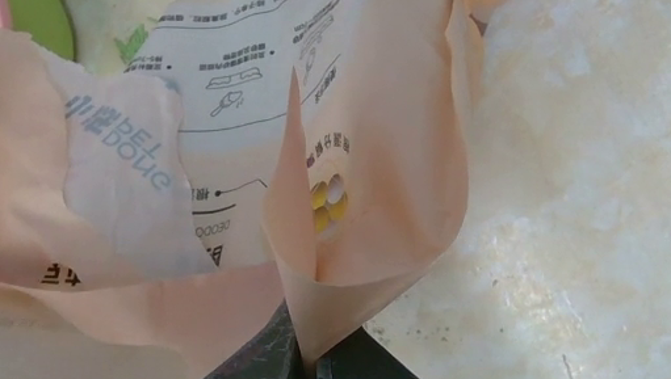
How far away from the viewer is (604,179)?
0.956 feet

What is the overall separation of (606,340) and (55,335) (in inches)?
10.53

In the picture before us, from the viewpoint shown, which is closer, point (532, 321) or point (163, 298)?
point (163, 298)

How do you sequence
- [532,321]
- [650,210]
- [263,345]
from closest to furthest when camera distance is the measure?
[263,345], [650,210], [532,321]

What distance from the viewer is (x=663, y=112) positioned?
0.277 m

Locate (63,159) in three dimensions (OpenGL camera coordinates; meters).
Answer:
(-0.095, 0.010, -0.198)

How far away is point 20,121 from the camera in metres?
0.199

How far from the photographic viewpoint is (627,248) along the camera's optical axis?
29.1 cm

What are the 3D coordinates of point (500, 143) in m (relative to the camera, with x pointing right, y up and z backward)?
(0.090, 0.025, -0.311)

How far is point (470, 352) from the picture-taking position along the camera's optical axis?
33.1 cm

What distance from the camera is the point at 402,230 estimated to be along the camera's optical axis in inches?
5.64

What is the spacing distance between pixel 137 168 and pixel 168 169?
1.1 cm

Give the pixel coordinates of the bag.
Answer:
(353, 67)

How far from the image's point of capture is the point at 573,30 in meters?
0.290

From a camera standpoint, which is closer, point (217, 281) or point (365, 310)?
point (365, 310)

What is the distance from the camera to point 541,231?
30.7cm

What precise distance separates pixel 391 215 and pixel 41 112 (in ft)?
0.447

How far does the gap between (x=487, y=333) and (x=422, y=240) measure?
0.207m
